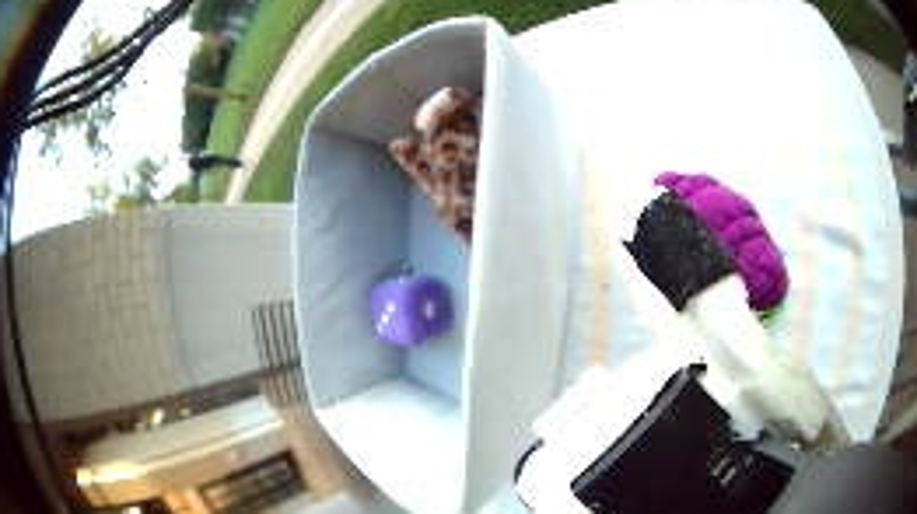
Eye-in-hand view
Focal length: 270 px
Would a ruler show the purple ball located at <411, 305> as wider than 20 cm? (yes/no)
no
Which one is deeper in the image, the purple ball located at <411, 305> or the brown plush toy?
Probably the purple ball.
